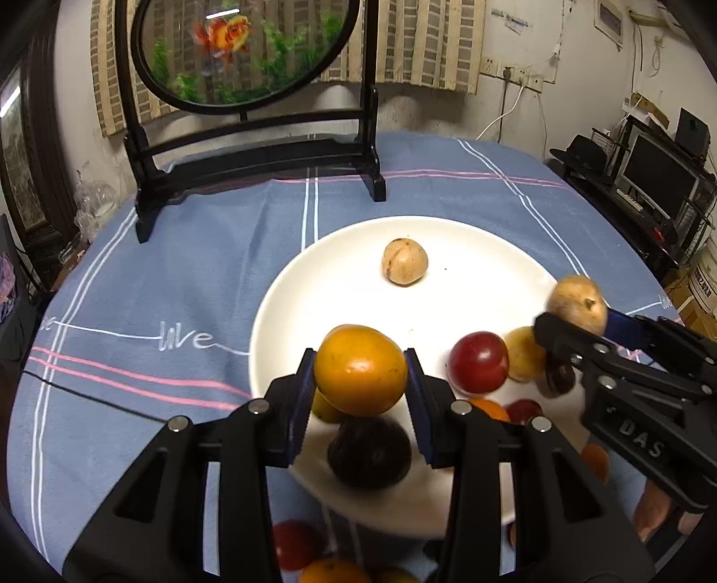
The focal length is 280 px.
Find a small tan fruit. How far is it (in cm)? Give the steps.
Pixel: (404, 262)
Opposite edges: (384, 251), (425, 272)
Size in pixels = √((425 - 384)² + (272 - 251)²) = 46 px
Physical size ≈ 3.8 cm
Depth = focal length · physical size / size in pixels = 280 · 3.8 / 46 = 23.1 cm
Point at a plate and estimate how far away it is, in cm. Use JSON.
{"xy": [479, 282], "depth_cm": 23.7}
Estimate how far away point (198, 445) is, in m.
0.061
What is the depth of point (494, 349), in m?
0.147
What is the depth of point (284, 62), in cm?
25.4
